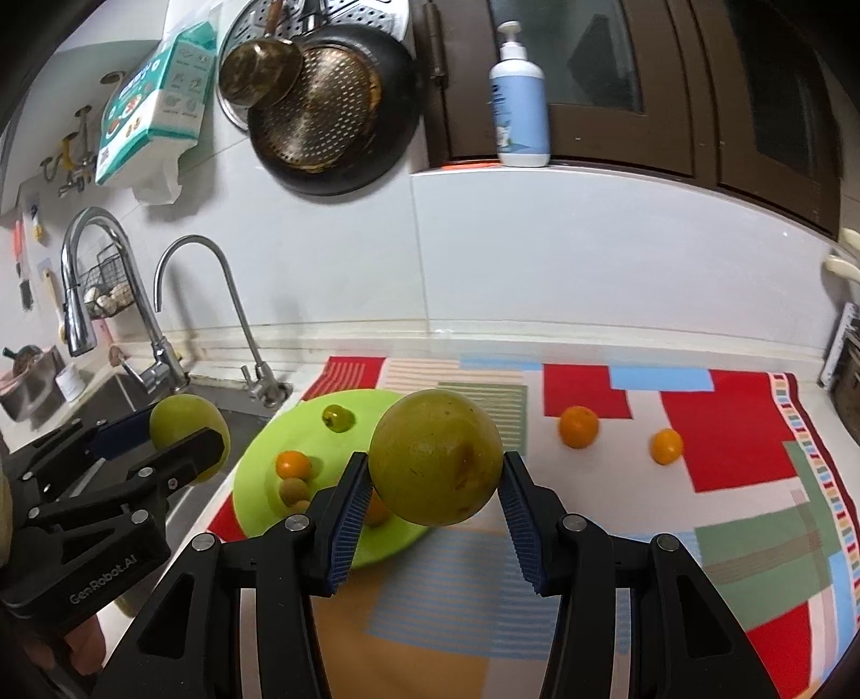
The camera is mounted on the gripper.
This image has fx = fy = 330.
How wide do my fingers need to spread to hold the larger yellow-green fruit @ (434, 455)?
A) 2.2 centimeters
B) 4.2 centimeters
B
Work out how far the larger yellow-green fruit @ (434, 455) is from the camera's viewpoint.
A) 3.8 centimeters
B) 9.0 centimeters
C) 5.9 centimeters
B
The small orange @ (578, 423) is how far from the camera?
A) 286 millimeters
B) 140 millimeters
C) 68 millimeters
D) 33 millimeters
A
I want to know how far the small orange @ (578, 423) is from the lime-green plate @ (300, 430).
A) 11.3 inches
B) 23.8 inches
A
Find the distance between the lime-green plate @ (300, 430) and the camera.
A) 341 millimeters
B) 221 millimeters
A
